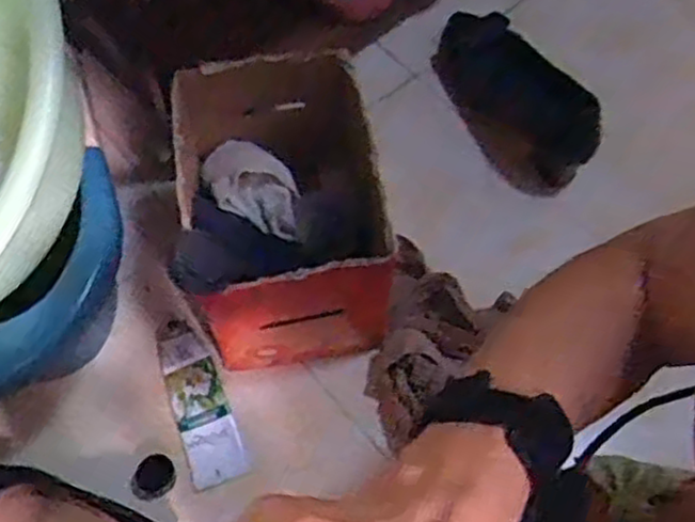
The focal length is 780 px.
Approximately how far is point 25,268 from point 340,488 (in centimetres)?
30.7

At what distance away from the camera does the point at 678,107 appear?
0.796m

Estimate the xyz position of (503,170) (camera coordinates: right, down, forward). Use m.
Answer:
(0.157, -0.092, 0.793)

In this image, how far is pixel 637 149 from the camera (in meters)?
0.777

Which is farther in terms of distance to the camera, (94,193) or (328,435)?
(328,435)

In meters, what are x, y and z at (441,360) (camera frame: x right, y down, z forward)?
(0.078, 0.082, 0.650)

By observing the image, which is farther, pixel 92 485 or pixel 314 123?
pixel 314 123

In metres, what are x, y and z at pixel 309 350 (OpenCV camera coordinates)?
(-0.033, 0.078, 0.678)

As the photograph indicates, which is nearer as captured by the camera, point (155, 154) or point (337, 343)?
point (337, 343)

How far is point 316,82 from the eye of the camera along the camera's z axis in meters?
0.654

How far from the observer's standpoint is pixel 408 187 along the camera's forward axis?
0.780 metres

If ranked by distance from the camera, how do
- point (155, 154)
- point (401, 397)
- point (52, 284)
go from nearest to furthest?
point (52, 284), point (401, 397), point (155, 154)

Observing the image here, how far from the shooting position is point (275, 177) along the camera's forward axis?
2.079ft

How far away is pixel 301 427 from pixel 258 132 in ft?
0.857

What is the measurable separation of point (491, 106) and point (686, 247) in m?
0.454

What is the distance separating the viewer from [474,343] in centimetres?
66.7

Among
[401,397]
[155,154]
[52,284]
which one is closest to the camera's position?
[52,284]

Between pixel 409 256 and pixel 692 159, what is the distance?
0.312 metres

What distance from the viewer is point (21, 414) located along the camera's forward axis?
2.204 feet

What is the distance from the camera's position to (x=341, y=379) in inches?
27.19

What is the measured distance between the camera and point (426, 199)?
0.786 metres

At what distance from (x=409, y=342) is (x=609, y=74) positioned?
0.392 metres

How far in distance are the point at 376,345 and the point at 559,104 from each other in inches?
11.86
